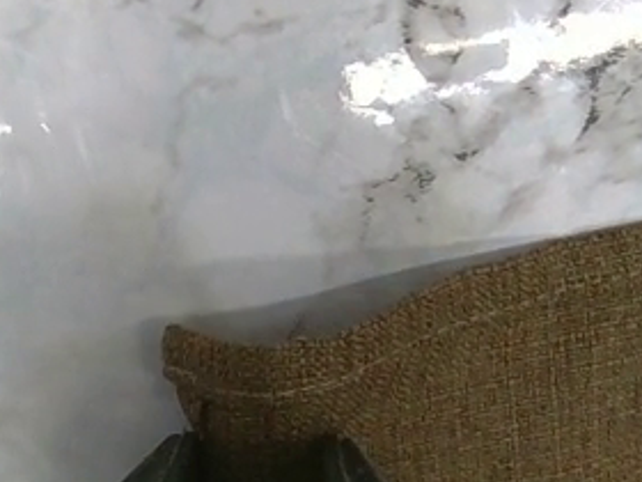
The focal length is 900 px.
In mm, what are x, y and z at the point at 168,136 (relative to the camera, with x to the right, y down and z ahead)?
(-23, -16, 139)

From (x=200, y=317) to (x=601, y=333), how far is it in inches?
2.78

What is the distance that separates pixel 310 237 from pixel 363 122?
20 millimetres

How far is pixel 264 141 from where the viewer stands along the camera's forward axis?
0.14m

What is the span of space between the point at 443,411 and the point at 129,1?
83mm

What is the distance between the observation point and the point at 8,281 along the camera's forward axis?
13.8 centimetres

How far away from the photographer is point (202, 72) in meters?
0.14

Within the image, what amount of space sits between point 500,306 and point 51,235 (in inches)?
2.93

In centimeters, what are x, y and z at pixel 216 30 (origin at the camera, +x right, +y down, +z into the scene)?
(-1.6, -3.1, 13.7)

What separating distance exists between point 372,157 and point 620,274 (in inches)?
1.93

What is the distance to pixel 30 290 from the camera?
13.8 cm

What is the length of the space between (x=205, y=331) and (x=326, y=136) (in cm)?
3.7

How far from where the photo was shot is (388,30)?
0.14m

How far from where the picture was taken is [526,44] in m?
0.15

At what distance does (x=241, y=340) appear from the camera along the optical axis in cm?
14.7

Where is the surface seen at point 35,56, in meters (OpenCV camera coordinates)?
(-0.042, -0.027, 0.133)

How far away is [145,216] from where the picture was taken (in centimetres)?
14.0

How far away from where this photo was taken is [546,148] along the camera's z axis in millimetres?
152
